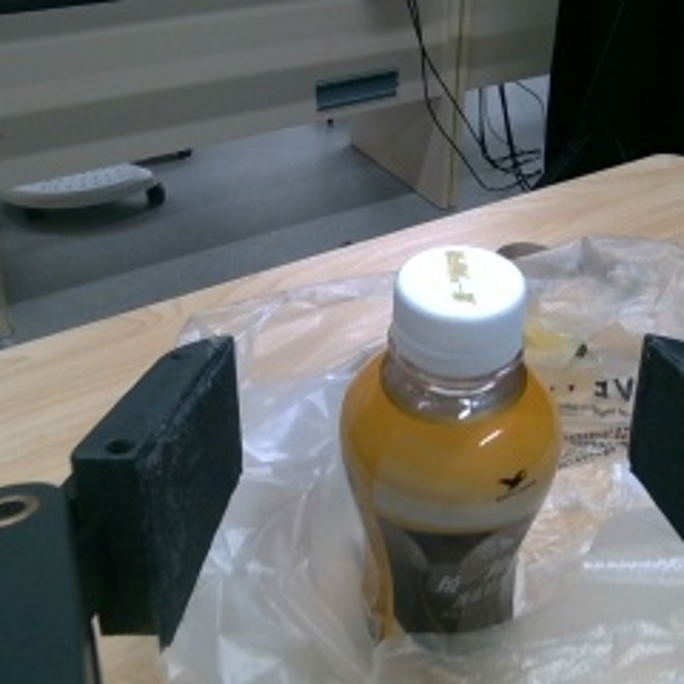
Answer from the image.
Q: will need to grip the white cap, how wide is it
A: Maybe 2.8 centimeters.
